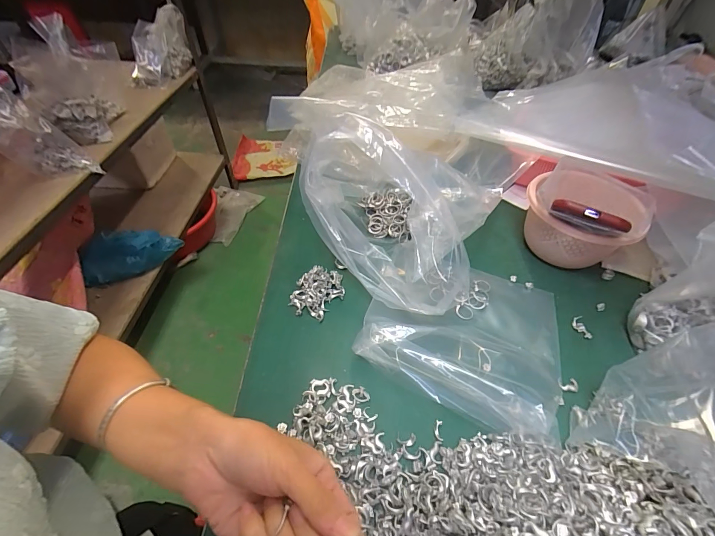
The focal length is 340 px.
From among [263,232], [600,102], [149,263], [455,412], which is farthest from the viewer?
[263,232]

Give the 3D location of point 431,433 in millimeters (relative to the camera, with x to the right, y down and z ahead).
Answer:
(72, 162, 330)

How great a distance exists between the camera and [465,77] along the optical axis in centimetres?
71.1

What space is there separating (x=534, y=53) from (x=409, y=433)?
856 mm

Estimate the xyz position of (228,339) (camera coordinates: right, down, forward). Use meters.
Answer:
(-0.432, 0.240, 1.137)

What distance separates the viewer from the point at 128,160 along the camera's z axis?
1.342m

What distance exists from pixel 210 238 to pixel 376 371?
130.8cm

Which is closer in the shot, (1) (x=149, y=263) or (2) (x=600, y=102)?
(2) (x=600, y=102)

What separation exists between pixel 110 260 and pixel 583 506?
4.073 feet

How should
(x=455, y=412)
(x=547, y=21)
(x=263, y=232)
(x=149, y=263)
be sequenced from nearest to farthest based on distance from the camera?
(x=455, y=412) < (x=547, y=21) < (x=149, y=263) < (x=263, y=232)

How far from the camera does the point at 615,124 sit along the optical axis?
21.58 inches

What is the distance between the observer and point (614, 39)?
0.985 meters

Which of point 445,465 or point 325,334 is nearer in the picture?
point 445,465

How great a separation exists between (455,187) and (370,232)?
0.155 m

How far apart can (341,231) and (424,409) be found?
222 millimetres

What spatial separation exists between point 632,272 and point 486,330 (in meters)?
0.254

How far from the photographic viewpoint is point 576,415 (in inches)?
13.49

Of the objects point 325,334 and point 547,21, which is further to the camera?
point 547,21

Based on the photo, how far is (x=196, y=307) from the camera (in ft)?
4.167

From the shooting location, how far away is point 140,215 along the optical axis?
1393mm

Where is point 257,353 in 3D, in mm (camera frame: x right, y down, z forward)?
(-114, 97, 384)

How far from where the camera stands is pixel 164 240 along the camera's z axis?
108.9cm

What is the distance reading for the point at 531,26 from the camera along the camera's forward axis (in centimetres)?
72.0
